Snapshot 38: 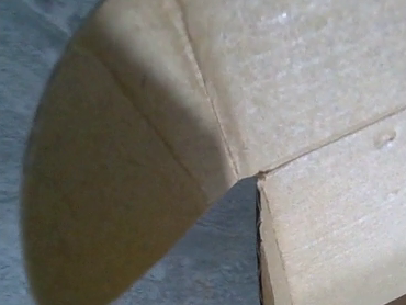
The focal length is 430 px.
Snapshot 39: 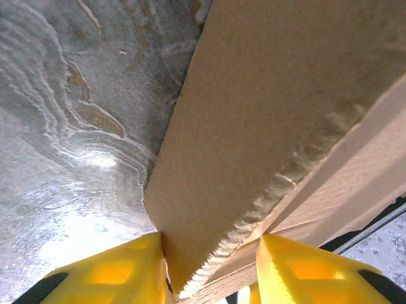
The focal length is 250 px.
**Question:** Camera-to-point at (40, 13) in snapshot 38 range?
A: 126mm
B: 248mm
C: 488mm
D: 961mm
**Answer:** B

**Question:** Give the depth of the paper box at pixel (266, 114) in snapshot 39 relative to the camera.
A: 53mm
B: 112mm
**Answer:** A

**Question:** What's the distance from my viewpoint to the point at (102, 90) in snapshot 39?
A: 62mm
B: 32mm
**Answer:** A

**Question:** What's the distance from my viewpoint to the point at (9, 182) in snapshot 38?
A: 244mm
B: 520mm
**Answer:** A

